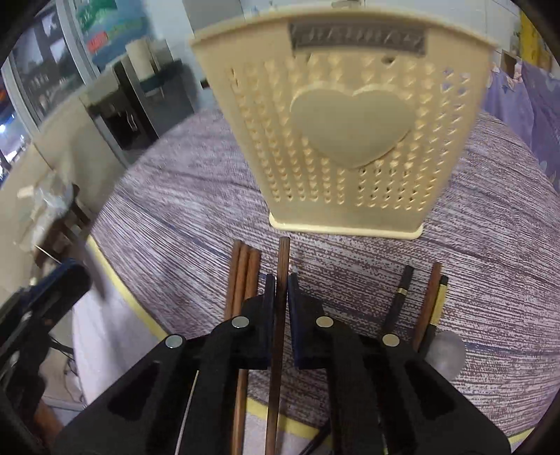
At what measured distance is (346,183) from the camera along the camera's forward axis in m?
0.115

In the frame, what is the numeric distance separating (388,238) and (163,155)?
0.349 metres

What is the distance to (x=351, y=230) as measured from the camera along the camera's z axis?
0.507 ft

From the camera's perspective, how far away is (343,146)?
0.092 metres

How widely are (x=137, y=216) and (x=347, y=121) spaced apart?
0.267 metres

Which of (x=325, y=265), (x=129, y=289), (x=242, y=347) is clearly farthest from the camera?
(x=129, y=289)

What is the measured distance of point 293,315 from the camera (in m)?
0.089

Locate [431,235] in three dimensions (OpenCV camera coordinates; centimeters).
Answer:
(12.5, 0.8, 14.8)

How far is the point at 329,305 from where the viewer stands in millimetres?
138

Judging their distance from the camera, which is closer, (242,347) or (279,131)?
(242,347)

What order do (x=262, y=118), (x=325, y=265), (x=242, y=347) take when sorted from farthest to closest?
(x=325, y=265)
(x=262, y=118)
(x=242, y=347)

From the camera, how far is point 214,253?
0.181 metres

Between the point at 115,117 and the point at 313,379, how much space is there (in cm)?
107.0

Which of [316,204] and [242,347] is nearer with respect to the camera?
[242,347]

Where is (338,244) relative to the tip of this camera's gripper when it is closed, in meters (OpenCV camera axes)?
(0.044, -0.022, 0.033)

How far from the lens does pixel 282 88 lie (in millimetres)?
74

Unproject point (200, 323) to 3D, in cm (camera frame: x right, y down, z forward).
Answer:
(-6.2, 7.6, 14.7)

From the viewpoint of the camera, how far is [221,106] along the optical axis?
3.45 inches

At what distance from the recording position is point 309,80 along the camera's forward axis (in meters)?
0.068

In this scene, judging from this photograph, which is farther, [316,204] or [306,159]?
[316,204]

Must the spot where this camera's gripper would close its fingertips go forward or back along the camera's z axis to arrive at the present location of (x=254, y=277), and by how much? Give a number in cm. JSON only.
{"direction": "forward", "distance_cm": 2.6}

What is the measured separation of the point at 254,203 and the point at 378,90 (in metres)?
0.156

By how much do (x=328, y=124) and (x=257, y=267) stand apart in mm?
114

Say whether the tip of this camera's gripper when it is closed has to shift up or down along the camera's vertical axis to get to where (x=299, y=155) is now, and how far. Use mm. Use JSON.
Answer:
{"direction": "up", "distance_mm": 72}

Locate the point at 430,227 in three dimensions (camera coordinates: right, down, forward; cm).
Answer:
(12.8, 0.1, 15.1)

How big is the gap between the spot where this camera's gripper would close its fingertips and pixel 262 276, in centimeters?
3.4

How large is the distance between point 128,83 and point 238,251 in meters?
0.802
